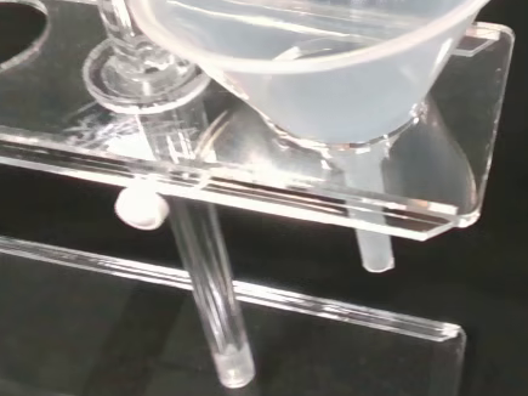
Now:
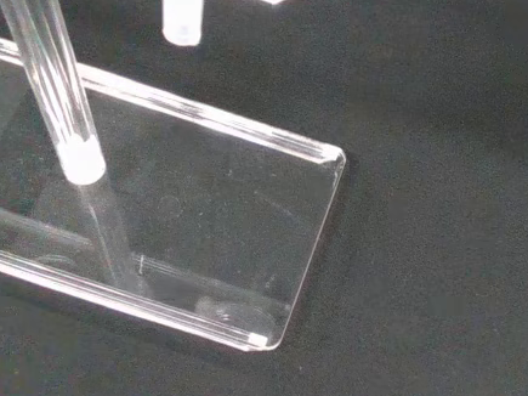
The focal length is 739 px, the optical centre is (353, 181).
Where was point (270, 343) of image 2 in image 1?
out of view
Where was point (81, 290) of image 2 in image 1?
out of view
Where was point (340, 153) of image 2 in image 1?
[459, 330]
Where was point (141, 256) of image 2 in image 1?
out of view
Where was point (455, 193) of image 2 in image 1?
out of view
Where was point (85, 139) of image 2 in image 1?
[239, 347]
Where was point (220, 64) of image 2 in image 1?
[338, 261]
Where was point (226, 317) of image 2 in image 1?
out of view
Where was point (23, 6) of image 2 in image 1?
[197, 248]
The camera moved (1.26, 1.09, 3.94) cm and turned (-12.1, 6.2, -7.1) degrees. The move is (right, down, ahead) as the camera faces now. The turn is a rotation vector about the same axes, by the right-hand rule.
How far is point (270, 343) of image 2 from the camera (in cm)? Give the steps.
In image 1: out of view, so can't triangulate
Estimated depth ≈ 28.5 cm
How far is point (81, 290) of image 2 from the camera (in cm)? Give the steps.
In image 1: out of view, so can't triangulate
Estimated depth ≈ 28.5 cm
